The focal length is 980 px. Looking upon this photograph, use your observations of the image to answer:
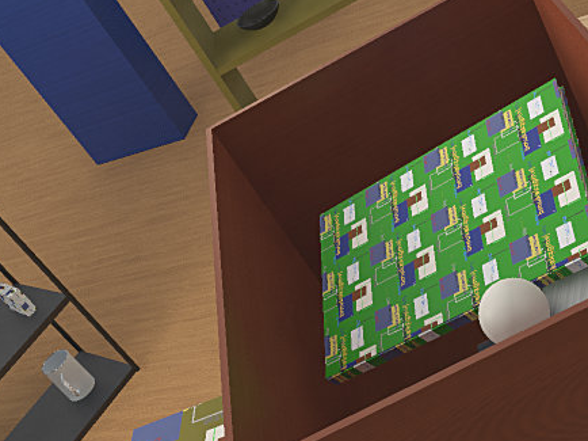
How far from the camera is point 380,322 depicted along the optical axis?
67.4cm

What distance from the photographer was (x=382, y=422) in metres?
0.51

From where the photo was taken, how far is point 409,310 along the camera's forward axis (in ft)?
2.16

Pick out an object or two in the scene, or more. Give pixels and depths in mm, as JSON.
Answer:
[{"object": "ball", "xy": [511, 308], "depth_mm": 567}, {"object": "book", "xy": [455, 232], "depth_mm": 663}]

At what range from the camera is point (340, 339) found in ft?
2.27

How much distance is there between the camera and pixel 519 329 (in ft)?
1.86

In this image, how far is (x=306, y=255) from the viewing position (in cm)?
92.8

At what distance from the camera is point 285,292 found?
0.81 meters

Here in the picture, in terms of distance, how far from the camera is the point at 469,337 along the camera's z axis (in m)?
0.82
